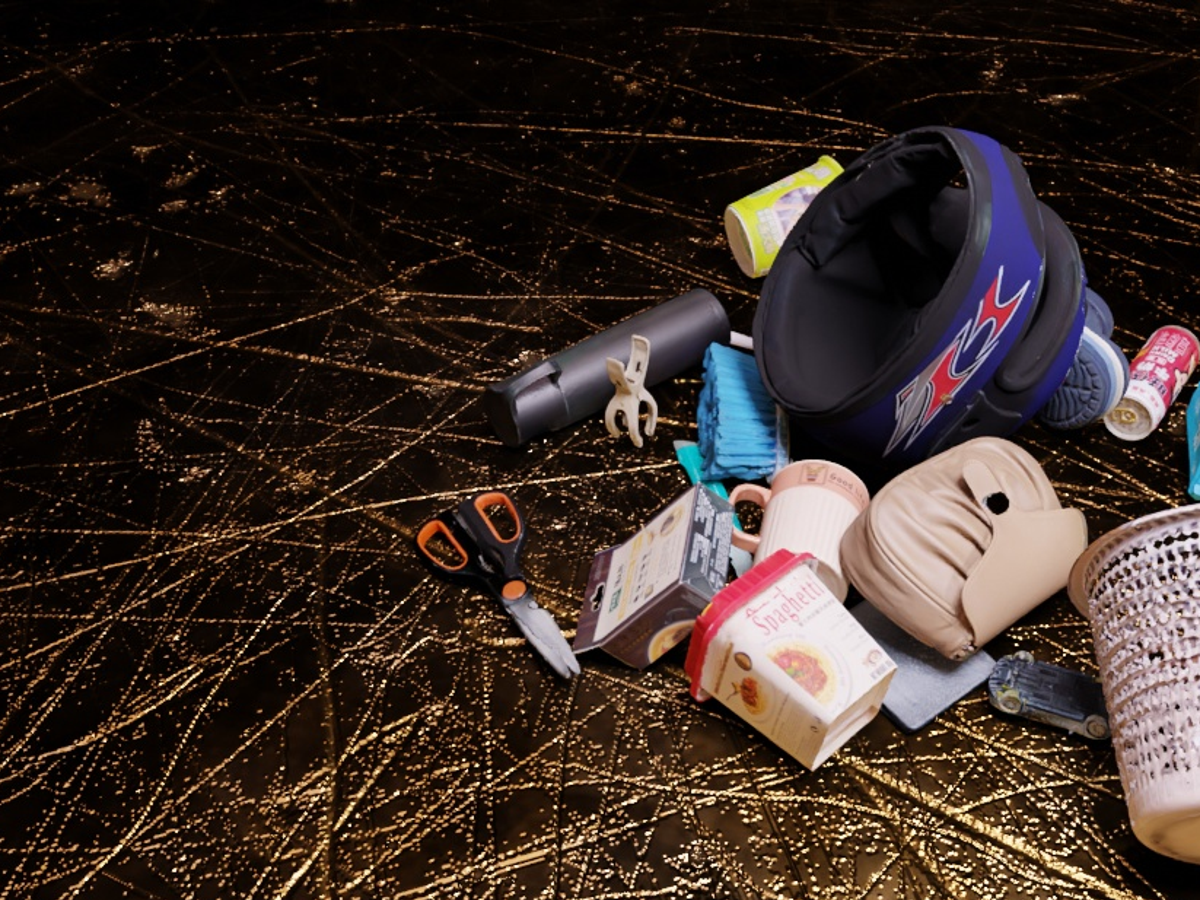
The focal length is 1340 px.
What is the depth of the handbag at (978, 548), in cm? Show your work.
Edges: (869, 603), (1037, 460)
Physical size across the view ≈ 17.4 cm
Size in pixels = √((1037 - 869)² + (603 - 460)²) = 221 px
Distance = focal length · physical size / size in pixels = 1340 · 17.4 / 221 = 105.5 cm
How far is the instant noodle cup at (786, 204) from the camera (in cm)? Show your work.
Edges: (829, 156), (743, 273)
Physical size across the view ≈ 15.5 cm
Size in pixels = √((829 - 743)² + (273 - 156)²) = 145 px
Distance = focal length · physical size / size in pixels = 1340 · 15.5 / 145 = 143.2 cm
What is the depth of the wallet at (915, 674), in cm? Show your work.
Edges: (849, 609), (993, 670)
Physical size across the view ≈ 12.2 cm
Size in pixels = √((993 - 849)² + (670 - 609)²) = 156 px
Distance = focal length · physical size / size in pixels = 1340 · 12.2 / 156 = 104.8 cm
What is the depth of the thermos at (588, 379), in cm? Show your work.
Edges: (491, 424), (725, 310)
Physical size across the view ≈ 24.3 cm
Size in pixels = √((725 - 491)² + (424 - 310)²) = 260 px
Distance = focal length · physical size / size in pixels = 1340 · 24.3 / 260 = 125.2 cm
